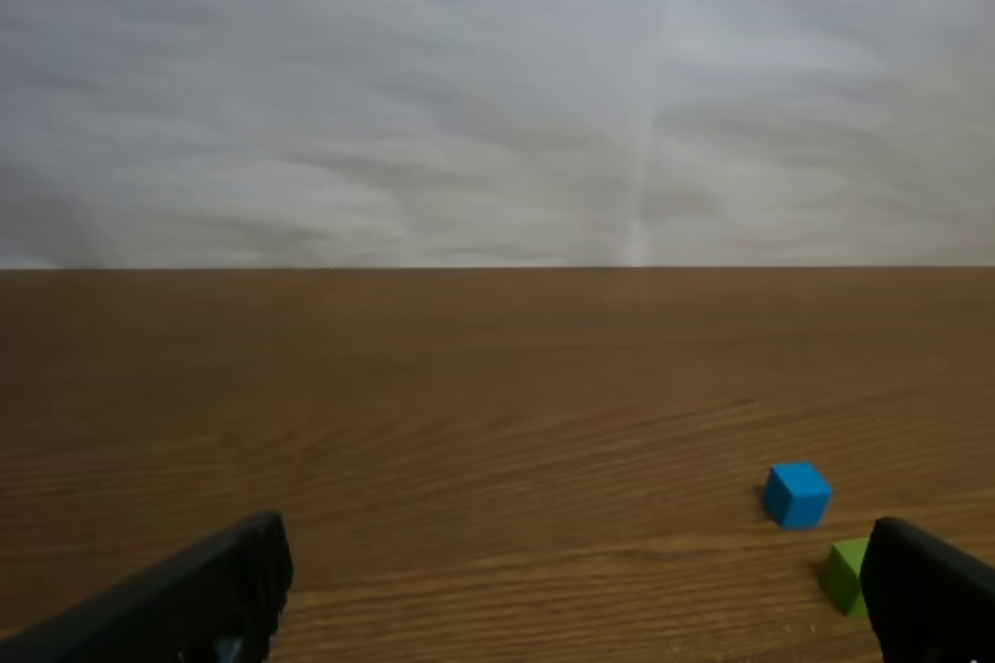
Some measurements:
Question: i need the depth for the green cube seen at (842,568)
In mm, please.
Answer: 311 mm

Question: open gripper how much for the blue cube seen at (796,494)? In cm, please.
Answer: 3.8 cm

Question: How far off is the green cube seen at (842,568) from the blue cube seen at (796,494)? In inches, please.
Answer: 1.9 in

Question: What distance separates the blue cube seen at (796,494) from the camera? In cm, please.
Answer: 34.8 cm

